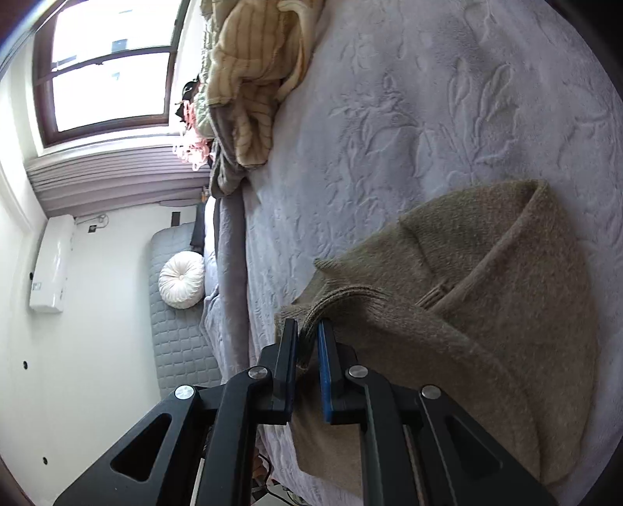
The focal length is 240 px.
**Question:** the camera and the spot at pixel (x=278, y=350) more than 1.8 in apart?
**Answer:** yes

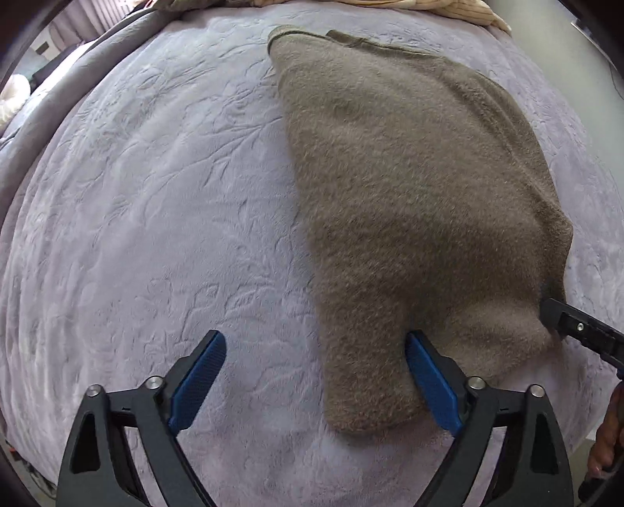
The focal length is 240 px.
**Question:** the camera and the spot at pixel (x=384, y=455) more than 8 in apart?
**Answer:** no

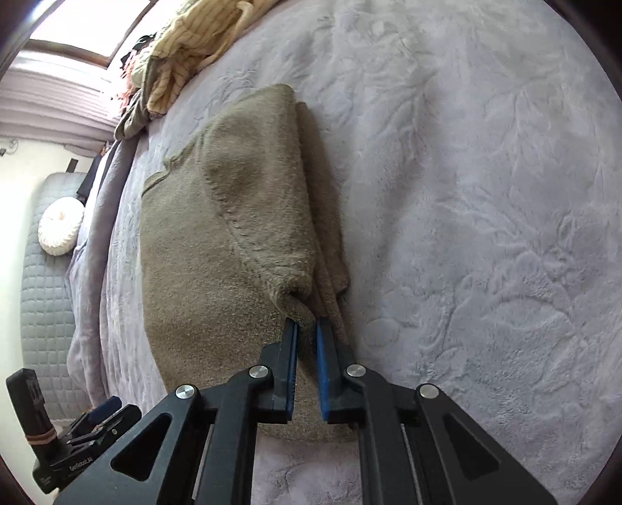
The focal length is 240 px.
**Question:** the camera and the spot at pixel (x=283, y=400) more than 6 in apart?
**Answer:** no

